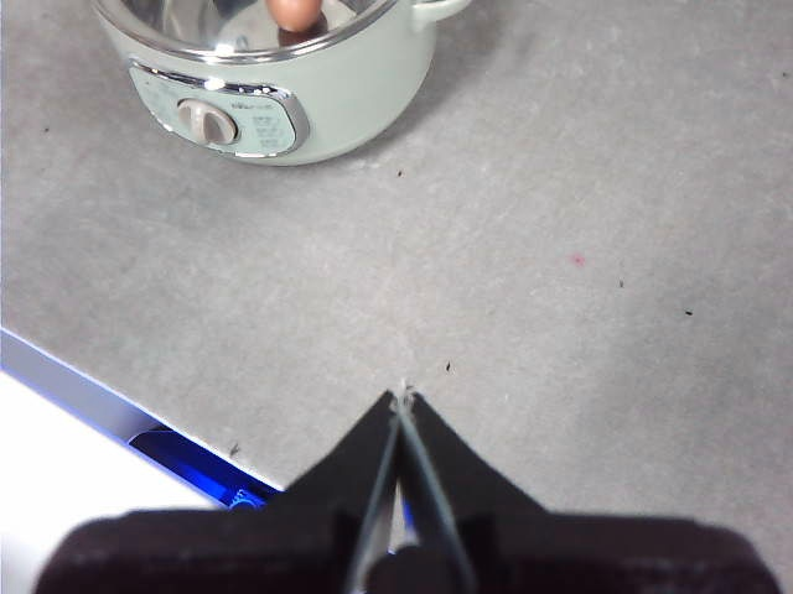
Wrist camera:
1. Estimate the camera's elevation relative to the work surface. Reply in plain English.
The camera is 40.6 cm above the work surface.
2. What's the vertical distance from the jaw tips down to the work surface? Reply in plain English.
The fingertips are 27.0 cm off the work surface.
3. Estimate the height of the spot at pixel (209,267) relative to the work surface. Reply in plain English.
Relative to the work surface, the height of the spot at pixel (209,267) is 0.0 cm.
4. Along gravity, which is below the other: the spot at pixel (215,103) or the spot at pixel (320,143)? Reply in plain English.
The one that's lower is the spot at pixel (320,143).
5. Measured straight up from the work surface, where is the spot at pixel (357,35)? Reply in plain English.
The spot at pixel (357,35) is 12.5 cm above the work surface.
